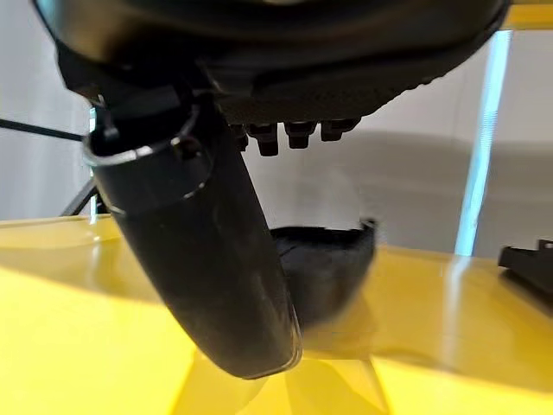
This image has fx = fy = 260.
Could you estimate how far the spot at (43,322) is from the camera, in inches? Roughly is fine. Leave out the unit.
6
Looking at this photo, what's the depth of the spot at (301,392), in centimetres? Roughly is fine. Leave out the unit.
11
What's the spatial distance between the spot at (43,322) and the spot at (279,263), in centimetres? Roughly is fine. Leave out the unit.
16
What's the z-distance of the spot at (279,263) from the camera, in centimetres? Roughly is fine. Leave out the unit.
8
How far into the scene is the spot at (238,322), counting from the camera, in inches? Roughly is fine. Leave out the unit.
3
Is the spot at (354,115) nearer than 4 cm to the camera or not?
no
